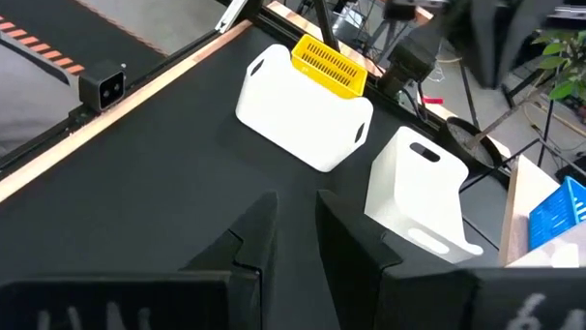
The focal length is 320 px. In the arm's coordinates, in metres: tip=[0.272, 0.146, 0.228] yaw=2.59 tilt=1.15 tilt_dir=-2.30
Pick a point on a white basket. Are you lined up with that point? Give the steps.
White basket: at (423, 195)
Spot straight below the gripper: below the picture
Error right in the picture ≈ 0.289 m
Error up in the picture ≈ 0.208 m
Picture right, in the arm's axes = (cos(yaw), sin(yaw)) = (cos(2.59), sin(2.59)) = (-0.852, 0.524)
Picture up, in the arm's axes = (-sin(yaw), cos(yaw)) = (-0.524, -0.852)
Move = error right · picture right + error up · picture up = 0.289 · (-0.852, 0.524) + 0.208 · (-0.524, -0.852) = (-0.355, -0.026) m
Target = tip + move = (0.272, 0.146) + (-0.355, -0.026) = (-0.083, 0.120) m
Length of the move = √((-0.355)² + (-0.026)²) = 0.356 m
Lined up (within 0.02 m)? 0.356 ≥ 0.02, so no
